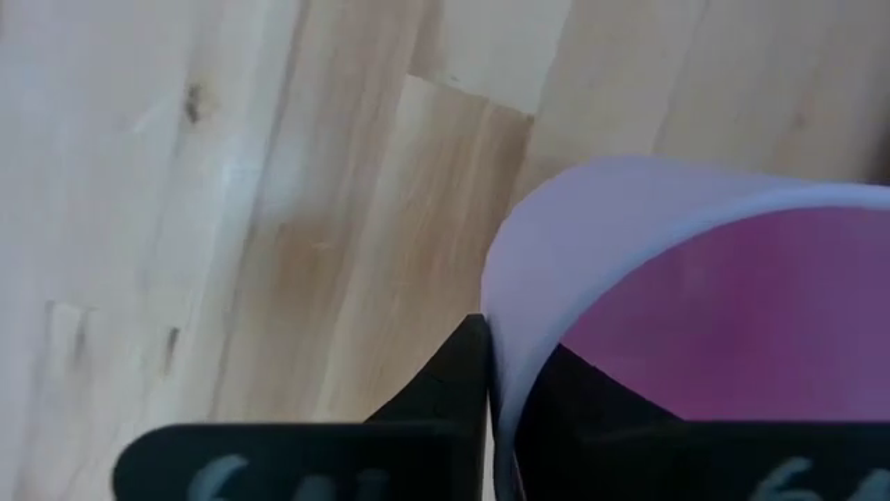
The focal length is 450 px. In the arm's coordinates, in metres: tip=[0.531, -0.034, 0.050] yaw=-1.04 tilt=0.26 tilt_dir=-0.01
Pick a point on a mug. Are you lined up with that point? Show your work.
Mug: at (751, 320)
Where the gripper would land: (461, 294)
Gap right in the picture: about 0.077 m
Gap up in the picture: about -0.002 m
Picture right, in the arm's axes = (cos(yaw), sin(yaw)) = (cos(-1.04), sin(-1.04)) = (0.506, -0.862)
Picture up, in the arm's axes = (-sin(yaw), cos(yaw)) = (0.862, 0.506)
Move = gap right * picture right + gap up * picture up = 0.077 * (0.506, -0.862) + (-0.002) * (0.862, 0.506) = (0.037, -0.067) m
New position = tip + move = (0.531, -0.034) + (0.037, -0.067) = (0.568, -0.101) m
Distance to move = sqrt(0.037^2 + (-0.067)^2) = 0.077 m
Lined up (within 0.02 m)? 0.077 >= 0.02, so no
